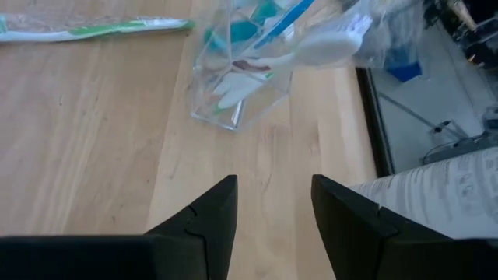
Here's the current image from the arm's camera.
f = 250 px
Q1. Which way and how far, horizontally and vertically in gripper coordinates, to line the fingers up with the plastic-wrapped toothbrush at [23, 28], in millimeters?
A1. It's 177 millimeters left and 69 millimeters up in the gripper's frame.

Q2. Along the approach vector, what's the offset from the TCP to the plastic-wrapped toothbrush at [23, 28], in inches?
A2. Around 4 inches forward.

